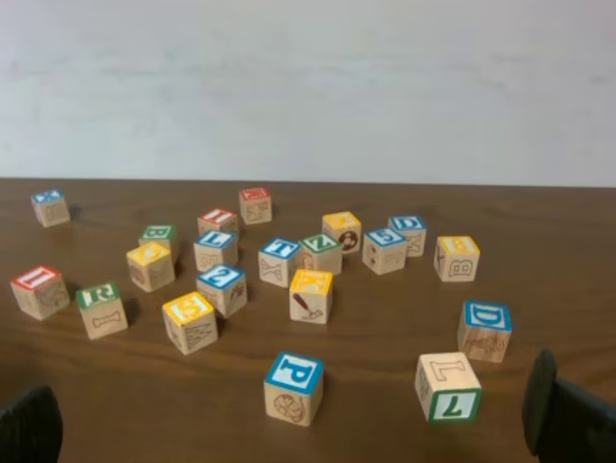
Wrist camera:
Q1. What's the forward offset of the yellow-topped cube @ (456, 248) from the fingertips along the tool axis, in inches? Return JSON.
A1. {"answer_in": 12.1}

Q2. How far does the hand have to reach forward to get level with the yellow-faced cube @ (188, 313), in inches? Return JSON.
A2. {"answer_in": 8.8}

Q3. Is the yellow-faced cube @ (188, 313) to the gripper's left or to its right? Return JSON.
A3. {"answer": "left"}

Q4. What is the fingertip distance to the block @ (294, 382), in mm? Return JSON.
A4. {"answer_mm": 195}

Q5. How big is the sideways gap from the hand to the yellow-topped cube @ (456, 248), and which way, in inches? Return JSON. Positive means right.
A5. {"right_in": 5.8}

